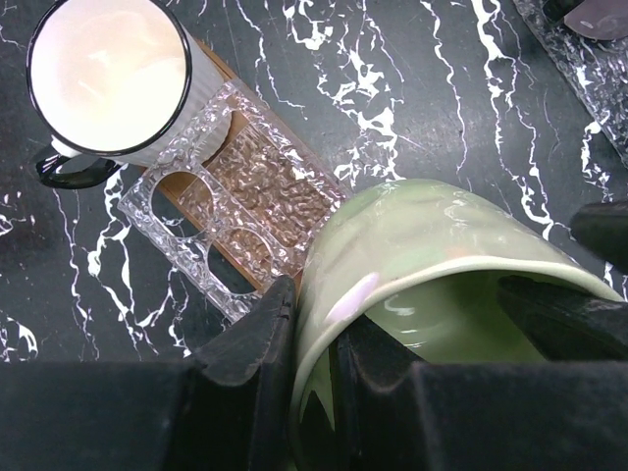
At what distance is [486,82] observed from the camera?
1.063 feet

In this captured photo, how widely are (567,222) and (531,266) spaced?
0.934ft

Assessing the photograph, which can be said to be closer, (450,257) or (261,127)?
(450,257)

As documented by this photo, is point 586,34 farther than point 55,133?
Yes

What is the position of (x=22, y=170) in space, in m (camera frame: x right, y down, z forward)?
(-0.242, -0.054, 0.351)

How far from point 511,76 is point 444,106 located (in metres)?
0.055

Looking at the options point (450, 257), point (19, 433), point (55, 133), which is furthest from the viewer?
point (55, 133)

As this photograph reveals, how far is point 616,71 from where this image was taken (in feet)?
1.034

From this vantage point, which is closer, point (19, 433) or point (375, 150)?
point (19, 433)

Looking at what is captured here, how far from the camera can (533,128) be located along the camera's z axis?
323 mm

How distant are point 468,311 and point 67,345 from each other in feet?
1.117

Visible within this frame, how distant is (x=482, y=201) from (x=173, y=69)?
16.8cm

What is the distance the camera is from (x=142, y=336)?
35.1 centimetres

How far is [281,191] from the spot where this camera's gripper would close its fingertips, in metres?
0.094

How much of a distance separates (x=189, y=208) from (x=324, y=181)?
5.02 inches

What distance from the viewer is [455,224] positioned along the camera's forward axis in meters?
0.105

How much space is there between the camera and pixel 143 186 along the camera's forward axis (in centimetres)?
23.5

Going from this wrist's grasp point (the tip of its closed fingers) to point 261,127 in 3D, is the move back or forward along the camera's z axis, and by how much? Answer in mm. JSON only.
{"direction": "forward", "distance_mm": 80}

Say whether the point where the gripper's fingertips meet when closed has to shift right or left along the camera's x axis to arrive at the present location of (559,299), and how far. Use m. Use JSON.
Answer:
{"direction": "right", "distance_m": 0.055}

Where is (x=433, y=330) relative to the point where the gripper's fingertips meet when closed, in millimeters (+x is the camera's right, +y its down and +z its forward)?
(45, 16, 8)

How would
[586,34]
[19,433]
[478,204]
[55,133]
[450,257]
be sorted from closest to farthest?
1. [19,433]
2. [450,257]
3. [478,204]
4. [55,133]
5. [586,34]

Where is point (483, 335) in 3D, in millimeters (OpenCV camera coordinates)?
(58, 34, 144)

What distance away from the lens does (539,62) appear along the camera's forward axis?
321mm

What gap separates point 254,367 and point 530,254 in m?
0.062

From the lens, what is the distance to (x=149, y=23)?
21.7cm

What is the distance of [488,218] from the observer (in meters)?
0.111

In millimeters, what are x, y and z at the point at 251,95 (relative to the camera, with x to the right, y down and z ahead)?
(-35, -78, 237)
